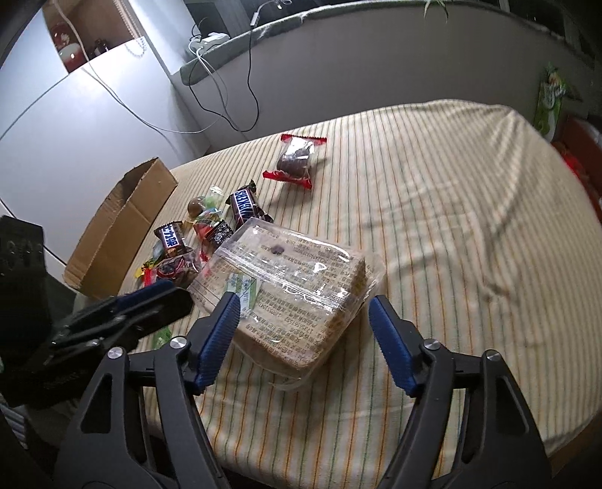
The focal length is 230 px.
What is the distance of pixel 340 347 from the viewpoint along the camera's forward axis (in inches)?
5.36

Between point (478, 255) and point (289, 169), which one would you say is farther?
point (289, 169)

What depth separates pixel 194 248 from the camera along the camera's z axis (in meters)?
0.25

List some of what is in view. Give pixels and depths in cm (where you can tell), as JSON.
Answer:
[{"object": "open cardboard box", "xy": [120, 230], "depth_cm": 25.8}, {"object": "cream striped cloth", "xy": [452, 211], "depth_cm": 16.5}, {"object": "green packet", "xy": [551, 102]}]

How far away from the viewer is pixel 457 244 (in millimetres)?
146

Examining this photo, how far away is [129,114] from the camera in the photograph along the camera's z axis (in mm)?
435

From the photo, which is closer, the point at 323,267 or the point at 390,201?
the point at 323,267

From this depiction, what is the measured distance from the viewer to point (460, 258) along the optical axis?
13.9 centimetres

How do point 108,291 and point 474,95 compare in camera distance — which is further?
point 474,95

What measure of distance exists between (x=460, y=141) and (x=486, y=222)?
122mm

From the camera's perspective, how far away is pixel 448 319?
12.0 cm

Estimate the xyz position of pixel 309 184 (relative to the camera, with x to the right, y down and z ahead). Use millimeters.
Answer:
(7, -53, 230)

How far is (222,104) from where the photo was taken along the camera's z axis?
0.62m

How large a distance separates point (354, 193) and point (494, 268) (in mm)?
142

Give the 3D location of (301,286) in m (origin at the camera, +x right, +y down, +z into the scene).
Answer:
(-0.001, 0.030, 0.138)

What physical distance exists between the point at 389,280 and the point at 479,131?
238 millimetres

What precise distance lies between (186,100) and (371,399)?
86.5 centimetres

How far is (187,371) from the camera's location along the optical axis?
2.45 inches
